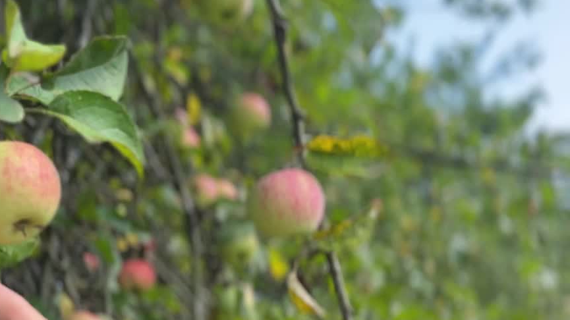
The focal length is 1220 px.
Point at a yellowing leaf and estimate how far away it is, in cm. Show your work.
Position in the image: (346, 146)
Edge pixels: (307, 143), (385, 147)
Size in pixels = √((385 - 307)² + (147 - 143)²) = 78 px
Physical size ≈ 5.6 cm
Distance from the camera = focal length × physical size / size in pixels = 1220 × 5.6 / 78 = 87.6 cm
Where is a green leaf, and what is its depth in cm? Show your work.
Position in the image: (84, 72)
Edge pixels: (8, 93), (127, 57)
Size in pixels = √((127 - 8)² + (93 - 57)²) = 124 px
Physical size ≈ 6.9 cm
Distance from the camera = focal length × physical size / size in pixels = 1220 × 6.9 / 124 = 67.9 cm
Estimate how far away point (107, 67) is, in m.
0.68
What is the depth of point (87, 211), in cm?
104.8
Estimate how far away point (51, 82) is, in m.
0.66
